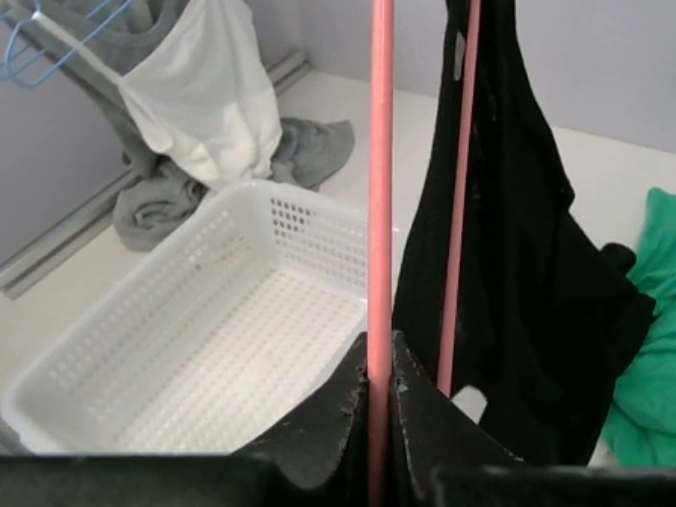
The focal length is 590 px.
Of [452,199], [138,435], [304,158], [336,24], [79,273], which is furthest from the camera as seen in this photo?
[336,24]

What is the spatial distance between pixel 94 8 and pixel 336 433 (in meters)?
0.70

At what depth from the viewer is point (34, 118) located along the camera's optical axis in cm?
85.4

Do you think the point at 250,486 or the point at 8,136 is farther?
the point at 8,136

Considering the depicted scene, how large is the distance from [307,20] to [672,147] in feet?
1.98

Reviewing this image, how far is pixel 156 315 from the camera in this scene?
64.5cm

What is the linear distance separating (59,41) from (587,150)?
63.9 cm

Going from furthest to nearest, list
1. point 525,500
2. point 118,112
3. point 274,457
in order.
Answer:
1. point 118,112
2. point 274,457
3. point 525,500

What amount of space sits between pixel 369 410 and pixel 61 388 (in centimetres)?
56.2

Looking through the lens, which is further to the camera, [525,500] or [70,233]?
[70,233]

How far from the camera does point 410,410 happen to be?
0.314 ft

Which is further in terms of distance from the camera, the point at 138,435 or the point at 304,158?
the point at 304,158

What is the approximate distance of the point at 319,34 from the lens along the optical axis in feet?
3.27

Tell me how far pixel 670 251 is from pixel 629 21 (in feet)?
0.90

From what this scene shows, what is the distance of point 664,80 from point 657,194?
0.14 metres

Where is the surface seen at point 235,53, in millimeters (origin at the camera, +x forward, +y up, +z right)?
(795, 262, -133)

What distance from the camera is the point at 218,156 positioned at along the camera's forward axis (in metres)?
0.77

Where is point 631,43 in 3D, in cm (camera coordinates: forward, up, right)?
(67.7, 25.2, 35.0)

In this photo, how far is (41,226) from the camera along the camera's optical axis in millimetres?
921

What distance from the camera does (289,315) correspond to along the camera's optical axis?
2.220ft

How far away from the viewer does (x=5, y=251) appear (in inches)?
35.12

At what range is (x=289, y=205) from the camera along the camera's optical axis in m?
0.67

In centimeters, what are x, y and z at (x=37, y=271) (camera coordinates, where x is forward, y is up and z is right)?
(82.1, -2.4, -39.7)
